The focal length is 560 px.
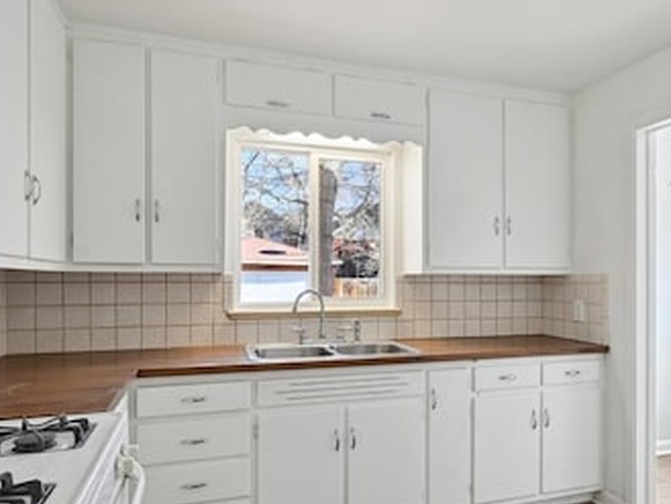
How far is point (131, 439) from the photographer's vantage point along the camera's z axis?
2259 millimetres

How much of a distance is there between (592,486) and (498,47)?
233cm

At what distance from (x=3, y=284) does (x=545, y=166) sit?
2833 mm

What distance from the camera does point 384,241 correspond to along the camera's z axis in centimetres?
327

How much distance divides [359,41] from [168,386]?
1.73 meters

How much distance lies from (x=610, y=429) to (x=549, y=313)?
2.70 feet

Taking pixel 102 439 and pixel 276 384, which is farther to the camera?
pixel 276 384

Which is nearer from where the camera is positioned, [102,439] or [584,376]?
[102,439]

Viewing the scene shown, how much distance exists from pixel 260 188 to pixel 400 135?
2.66 ft

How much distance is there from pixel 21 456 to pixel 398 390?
165 centimetres

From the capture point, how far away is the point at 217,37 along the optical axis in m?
2.65

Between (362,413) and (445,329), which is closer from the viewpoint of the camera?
(362,413)

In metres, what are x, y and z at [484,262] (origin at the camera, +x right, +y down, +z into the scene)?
(0.85, 0.06, 3.05)

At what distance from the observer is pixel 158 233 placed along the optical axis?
104 inches

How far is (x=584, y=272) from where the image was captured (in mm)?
3053

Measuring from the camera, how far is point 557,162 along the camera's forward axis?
3182 mm

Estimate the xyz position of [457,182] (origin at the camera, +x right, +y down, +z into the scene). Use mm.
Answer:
(690, -378, 3031)

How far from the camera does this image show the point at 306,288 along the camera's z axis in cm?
313

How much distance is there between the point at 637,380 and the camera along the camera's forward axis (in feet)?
8.65

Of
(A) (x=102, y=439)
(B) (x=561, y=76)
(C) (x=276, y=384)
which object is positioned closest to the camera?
(A) (x=102, y=439)

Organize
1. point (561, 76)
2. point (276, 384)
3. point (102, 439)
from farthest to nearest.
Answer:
point (561, 76), point (276, 384), point (102, 439)

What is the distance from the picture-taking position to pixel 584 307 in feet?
9.99

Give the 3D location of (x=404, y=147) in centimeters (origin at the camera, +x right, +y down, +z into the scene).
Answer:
(41, -59, 318)
